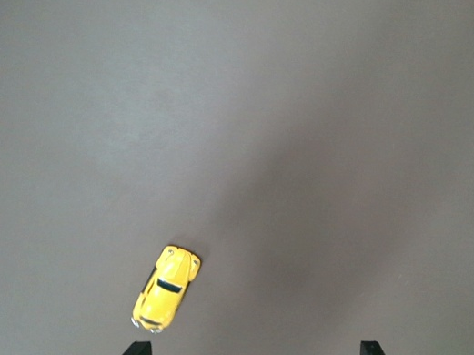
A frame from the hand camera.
- range to the yellow beetle car: 41.3cm
- max dimension of the yellow beetle car: 10.7cm
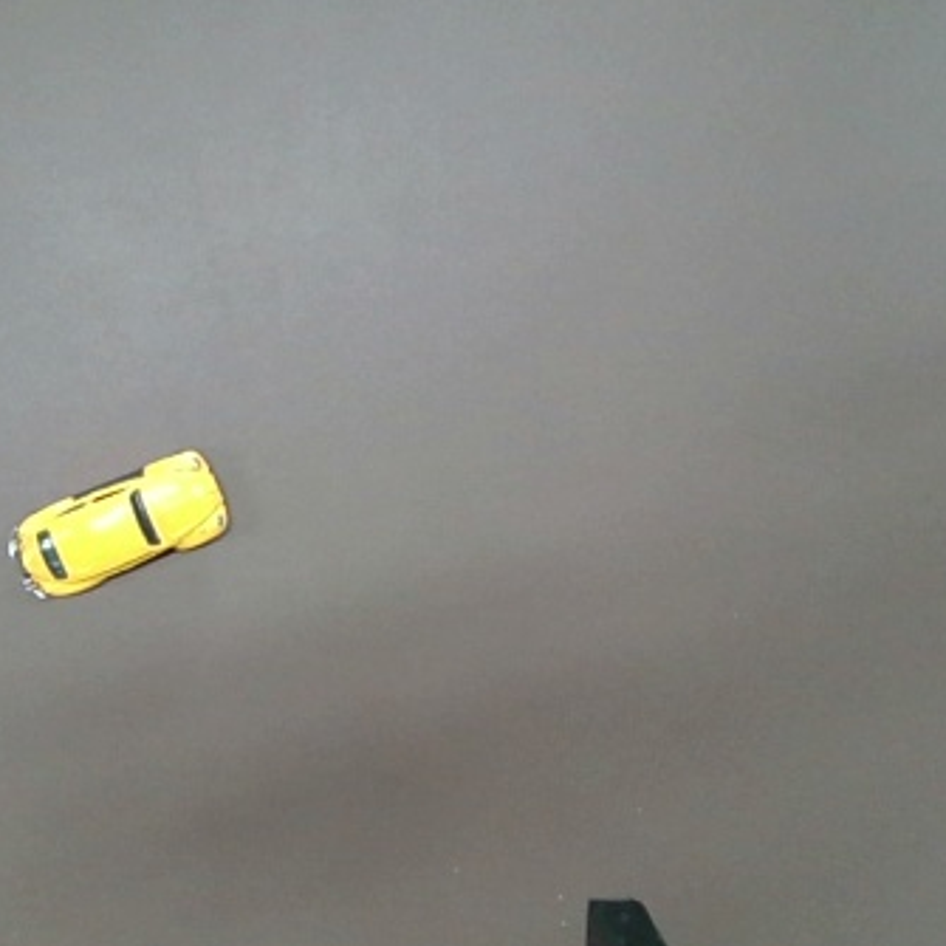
- range to the yellow beetle car: 54.1cm
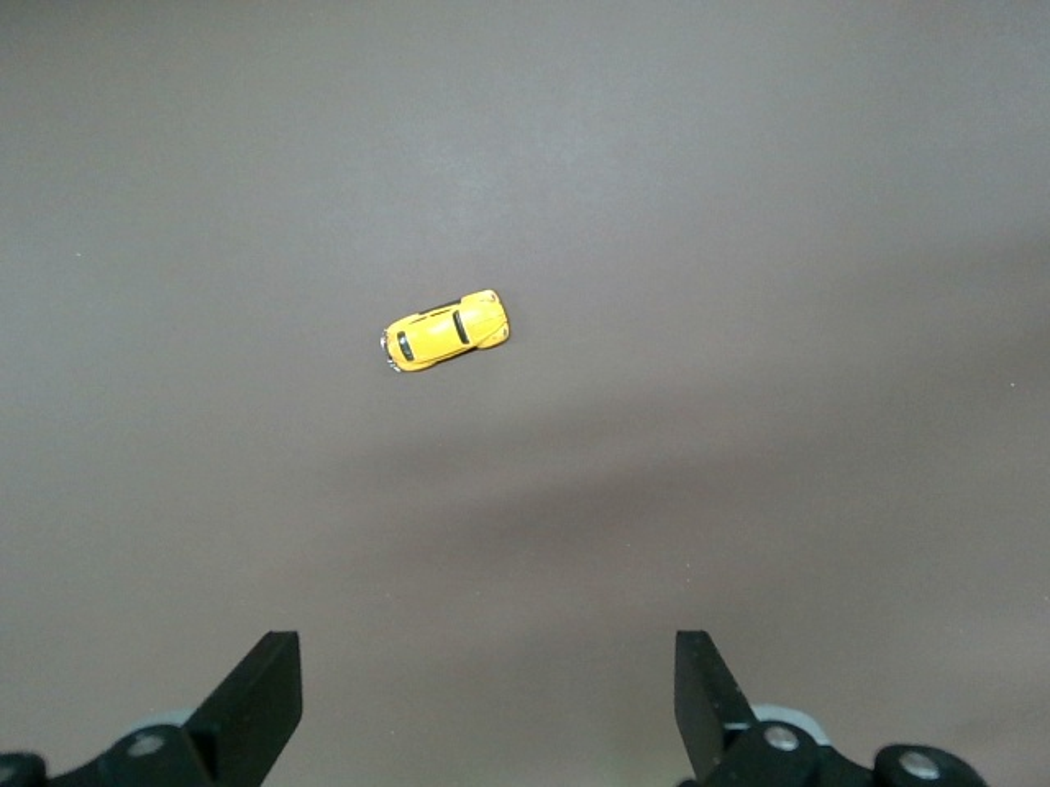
- range to the yellow beetle car: 53.3cm
